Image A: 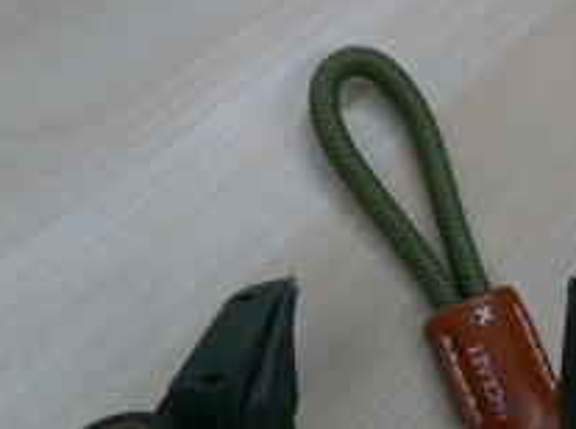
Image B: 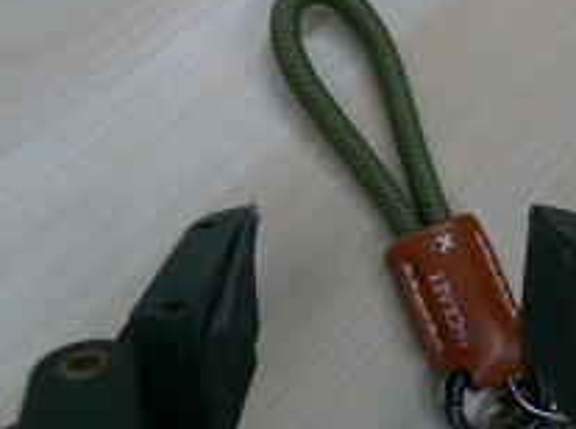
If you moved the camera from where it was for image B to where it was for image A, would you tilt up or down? up
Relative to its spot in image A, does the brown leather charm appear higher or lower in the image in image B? higher
